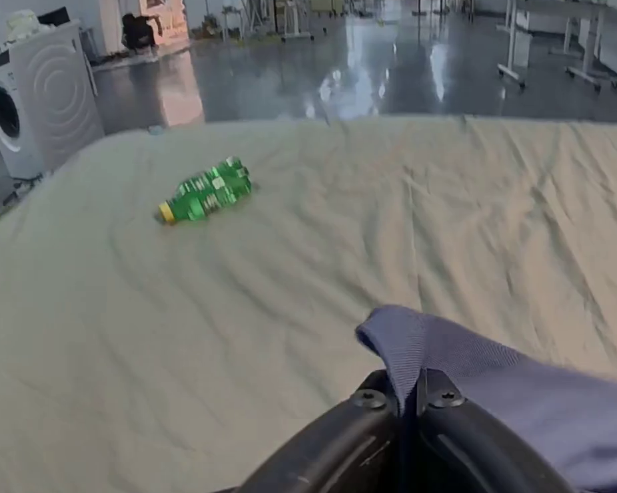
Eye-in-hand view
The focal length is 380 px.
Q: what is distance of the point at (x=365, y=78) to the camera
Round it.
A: 300 centimeters
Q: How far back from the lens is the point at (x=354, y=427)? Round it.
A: 8 centimeters
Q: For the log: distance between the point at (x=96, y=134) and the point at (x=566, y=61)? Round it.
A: 443 centimeters
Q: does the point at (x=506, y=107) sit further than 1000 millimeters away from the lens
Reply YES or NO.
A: YES
